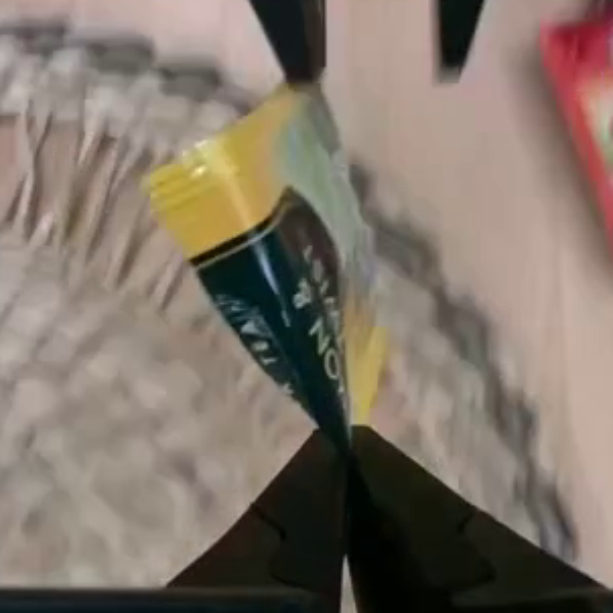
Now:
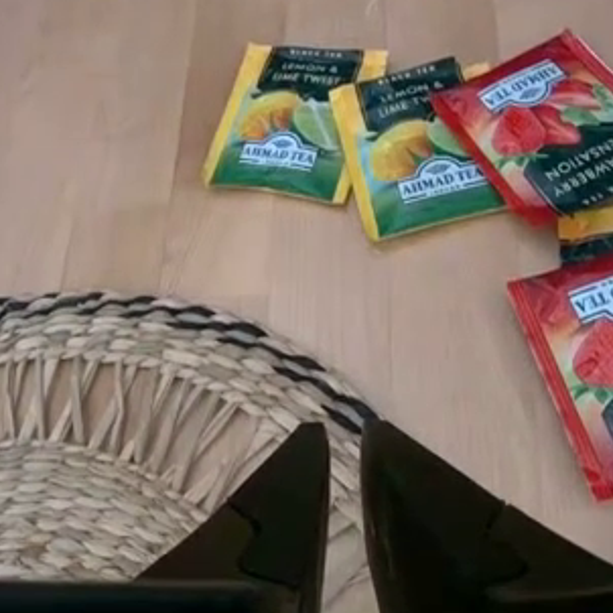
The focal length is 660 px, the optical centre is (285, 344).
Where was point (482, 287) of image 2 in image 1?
[503, 31]
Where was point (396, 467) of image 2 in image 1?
on the gripper
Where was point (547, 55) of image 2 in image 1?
out of view
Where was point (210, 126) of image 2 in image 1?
out of view
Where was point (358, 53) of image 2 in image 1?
out of view
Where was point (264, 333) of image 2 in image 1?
[224, 83]
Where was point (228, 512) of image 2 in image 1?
on the gripper
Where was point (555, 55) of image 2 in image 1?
out of view
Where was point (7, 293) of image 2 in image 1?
out of view
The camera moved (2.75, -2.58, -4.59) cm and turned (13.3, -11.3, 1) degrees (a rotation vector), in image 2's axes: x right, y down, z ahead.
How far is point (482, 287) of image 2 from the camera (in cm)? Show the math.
Match in image 1: (503, 31)
Lens distortion: small
With the camera's turn undone = (503, 31) rotated by (-13.3, 11.3, -1) degrees = (630, 180)
Parallax in x = 630 - 482 = 148 px
Pixels from centre = 630 - 285 = 345 px
Depth = (focal length * move right - pixels from centre * move ahead) / parallax = (660 * 2.75 - 345 * (-4.59)) / 148 = (1815 - (-1583.55)) / 148 = 3398.55 / 148 = 23.0 cm
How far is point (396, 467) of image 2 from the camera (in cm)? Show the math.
Match in image 1: it moves with the camera, so can't triangulate
Depth by eye ≈ 8.7 cm
